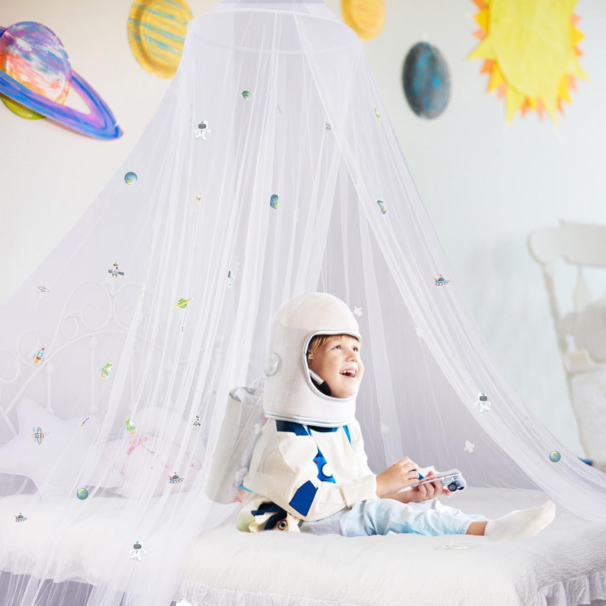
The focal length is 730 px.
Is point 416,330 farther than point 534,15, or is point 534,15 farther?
point 534,15

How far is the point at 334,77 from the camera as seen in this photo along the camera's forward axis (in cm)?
249

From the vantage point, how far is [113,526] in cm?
211

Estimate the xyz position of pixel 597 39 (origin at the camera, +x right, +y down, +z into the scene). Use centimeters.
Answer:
(153, -137, 382)

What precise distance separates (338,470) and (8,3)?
231 cm

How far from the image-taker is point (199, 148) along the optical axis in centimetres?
240

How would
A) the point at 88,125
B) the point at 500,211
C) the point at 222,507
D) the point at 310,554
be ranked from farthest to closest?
the point at 500,211
the point at 88,125
the point at 222,507
the point at 310,554

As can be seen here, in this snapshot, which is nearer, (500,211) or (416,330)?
(416,330)

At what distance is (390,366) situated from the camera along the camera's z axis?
8.50 ft

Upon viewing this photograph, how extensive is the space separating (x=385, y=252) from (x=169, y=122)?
872 millimetres

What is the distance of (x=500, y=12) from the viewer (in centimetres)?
398

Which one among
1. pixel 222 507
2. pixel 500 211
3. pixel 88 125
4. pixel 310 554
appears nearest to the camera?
pixel 310 554

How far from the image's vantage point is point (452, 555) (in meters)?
1.70

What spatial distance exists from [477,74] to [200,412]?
8.72ft

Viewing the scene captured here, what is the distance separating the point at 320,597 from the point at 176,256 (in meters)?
1.11

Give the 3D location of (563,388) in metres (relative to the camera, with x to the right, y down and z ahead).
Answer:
(1.32, 0.43, 3.71)

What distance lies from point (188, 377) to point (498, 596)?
1045 mm

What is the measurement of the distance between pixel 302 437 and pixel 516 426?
25.1 inches

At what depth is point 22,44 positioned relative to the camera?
9.89 ft

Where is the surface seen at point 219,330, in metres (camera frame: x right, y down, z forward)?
(-0.26, 0.09, 2.33)

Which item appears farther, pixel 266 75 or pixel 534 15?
pixel 534 15

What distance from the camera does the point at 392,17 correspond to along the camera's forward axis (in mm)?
4066

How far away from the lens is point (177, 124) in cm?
246
